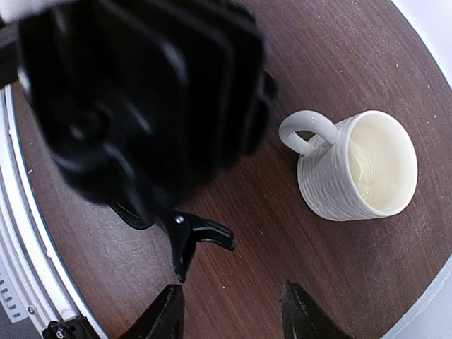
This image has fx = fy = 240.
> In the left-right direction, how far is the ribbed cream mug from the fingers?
right by 131 millimetres
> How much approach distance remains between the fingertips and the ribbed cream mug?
144 millimetres
